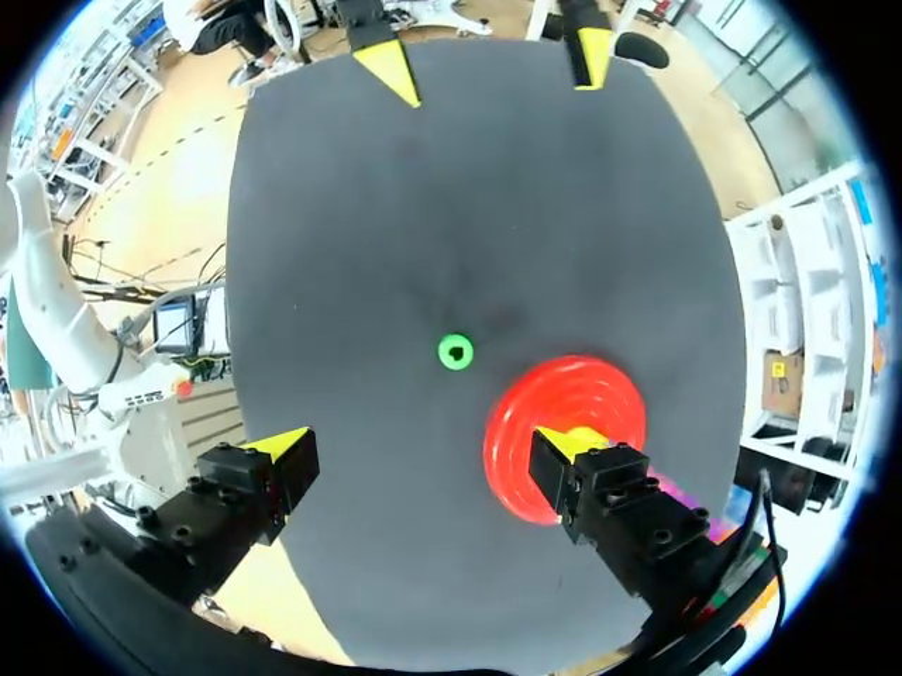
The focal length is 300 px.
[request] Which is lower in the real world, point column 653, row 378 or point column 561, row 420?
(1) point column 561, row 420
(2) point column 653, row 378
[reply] 2
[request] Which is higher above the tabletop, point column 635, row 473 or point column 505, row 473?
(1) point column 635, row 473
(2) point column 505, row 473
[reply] 1
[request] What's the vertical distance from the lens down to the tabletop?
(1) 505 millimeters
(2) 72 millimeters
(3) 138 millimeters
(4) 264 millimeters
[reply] 4
